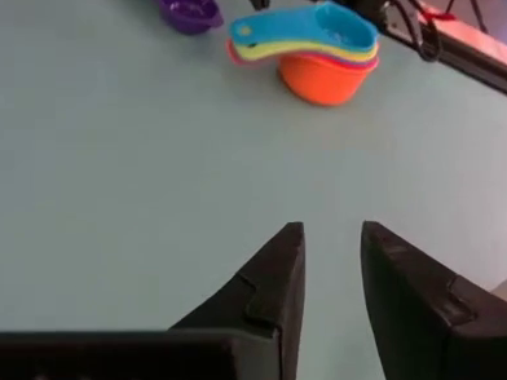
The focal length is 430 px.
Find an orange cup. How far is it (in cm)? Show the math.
Location: (320, 79)
Edges: (282, 78), (362, 82)
Apparent span = √((362 - 282)² + (82 - 78)²) = 80 px
True span ≈ 7.3 cm
Distance from the camera = focal length · true span / apparent span = 430 · 7.3 / 80 = 39.2 cm
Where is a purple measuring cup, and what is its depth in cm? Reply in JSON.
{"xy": [190, 12], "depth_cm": 38.7}
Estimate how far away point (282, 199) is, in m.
0.318
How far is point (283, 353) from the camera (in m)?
0.066
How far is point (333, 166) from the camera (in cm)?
36.0
